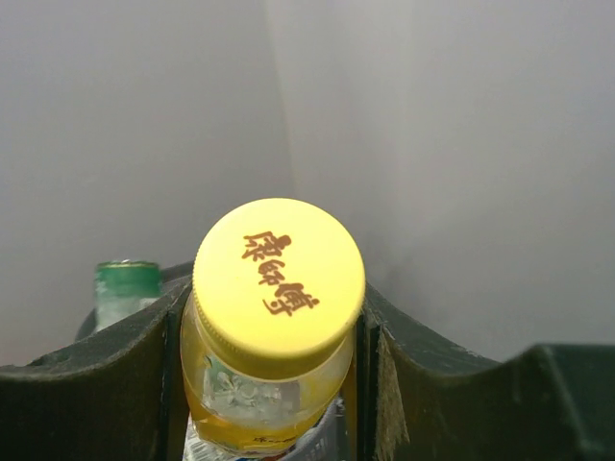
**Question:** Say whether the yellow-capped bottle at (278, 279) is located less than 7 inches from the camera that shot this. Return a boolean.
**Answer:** True

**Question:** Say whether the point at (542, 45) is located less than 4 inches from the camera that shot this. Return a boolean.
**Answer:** False

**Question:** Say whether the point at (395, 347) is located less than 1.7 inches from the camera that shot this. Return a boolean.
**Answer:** False

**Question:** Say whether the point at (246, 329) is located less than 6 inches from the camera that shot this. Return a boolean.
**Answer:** True

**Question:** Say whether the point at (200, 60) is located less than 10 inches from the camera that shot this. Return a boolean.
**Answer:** False

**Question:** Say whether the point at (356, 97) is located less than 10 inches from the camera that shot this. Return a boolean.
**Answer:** False

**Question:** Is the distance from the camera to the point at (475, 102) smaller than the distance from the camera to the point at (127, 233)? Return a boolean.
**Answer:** True

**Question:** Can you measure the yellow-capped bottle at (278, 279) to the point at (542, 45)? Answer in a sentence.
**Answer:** The real-world distance between the yellow-capped bottle at (278, 279) and the point at (542, 45) is approximately 8.3 inches.

